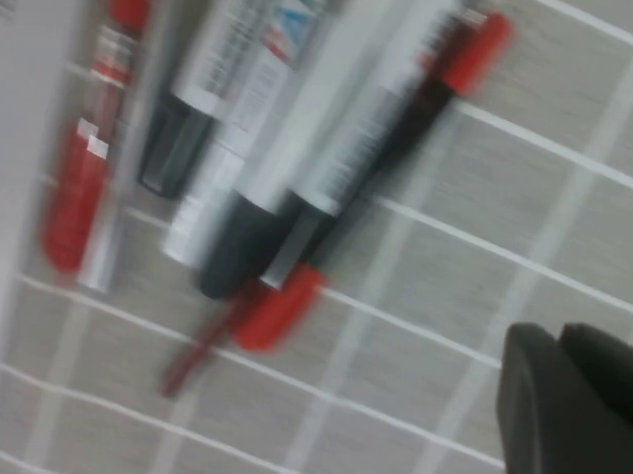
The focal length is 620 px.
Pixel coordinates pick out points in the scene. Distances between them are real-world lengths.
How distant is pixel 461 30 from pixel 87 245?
0.15 m

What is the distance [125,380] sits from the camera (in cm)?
24.8

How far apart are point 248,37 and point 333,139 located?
4.1 cm

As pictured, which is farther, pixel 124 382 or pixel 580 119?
pixel 124 382

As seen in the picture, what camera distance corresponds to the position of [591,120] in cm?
21.2

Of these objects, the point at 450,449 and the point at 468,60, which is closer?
the point at 468,60

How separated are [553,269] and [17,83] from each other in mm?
199

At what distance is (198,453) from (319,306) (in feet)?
0.27

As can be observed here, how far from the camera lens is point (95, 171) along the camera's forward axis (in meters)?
0.22

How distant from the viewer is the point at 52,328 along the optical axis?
0.797 ft

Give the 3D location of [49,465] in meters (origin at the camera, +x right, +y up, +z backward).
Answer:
(-0.112, -0.096, -0.262)

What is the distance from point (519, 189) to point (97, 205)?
0.15 m

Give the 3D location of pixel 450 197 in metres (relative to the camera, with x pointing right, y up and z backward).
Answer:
(0.047, 0.014, -0.221)

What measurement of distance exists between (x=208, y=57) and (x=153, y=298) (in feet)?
0.30

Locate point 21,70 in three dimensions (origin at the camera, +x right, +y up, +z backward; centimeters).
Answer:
(-10.0, 5.6, -21.4)

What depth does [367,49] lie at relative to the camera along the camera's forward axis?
19.9 cm

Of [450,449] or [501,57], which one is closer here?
[501,57]

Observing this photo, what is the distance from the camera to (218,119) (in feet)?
0.68

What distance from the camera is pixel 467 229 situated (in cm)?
22.4

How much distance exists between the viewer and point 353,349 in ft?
0.79

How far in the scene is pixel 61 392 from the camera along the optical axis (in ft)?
0.82
